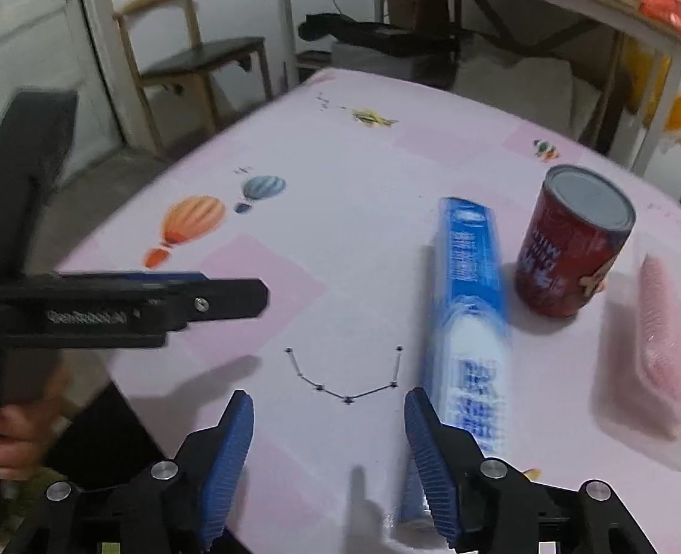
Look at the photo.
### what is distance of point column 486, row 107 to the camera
49.8 cm or so.

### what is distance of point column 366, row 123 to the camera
44.9 cm or so.

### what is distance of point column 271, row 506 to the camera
16.3 cm or so.

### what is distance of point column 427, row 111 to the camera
47.8 cm or so.

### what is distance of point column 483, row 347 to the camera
17.2 cm or so.

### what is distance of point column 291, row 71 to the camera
112.7 cm or so.

